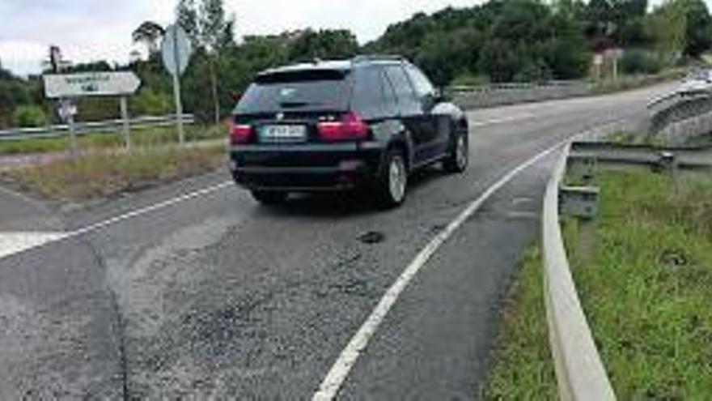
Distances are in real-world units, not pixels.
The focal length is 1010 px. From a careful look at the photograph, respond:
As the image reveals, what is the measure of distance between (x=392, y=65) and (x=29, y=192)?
19.1 ft

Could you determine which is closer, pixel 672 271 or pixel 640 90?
pixel 672 271

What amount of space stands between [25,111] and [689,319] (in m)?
57.6

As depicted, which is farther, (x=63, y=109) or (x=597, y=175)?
(x=63, y=109)

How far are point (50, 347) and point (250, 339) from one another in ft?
4.14

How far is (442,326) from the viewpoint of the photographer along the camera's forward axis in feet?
21.5

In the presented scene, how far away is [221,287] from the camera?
784cm

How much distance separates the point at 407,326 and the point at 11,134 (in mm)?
27166

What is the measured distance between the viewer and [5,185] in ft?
51.7

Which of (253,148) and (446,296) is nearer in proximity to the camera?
(446,296)

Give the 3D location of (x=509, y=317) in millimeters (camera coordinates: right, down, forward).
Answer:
(999, 764, 6594)

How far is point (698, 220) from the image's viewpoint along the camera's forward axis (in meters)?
10.8

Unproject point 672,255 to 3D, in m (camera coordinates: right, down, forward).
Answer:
(2.75, 0.48, 8.78)

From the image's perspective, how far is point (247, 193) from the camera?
13242mm

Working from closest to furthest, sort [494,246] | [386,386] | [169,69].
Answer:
[386,386], [494,246], [169,69]

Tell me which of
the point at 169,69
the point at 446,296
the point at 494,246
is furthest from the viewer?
the point at 169,69

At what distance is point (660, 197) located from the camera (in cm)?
1191

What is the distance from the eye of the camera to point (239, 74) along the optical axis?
5988 centimetres

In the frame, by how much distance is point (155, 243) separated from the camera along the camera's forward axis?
9.90m

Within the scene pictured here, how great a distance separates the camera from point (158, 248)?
962cm

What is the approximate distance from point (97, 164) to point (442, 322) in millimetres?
10586

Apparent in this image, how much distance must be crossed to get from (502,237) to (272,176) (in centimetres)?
277

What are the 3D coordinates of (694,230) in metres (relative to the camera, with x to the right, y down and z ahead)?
(3.48, 0.31, 10.41)
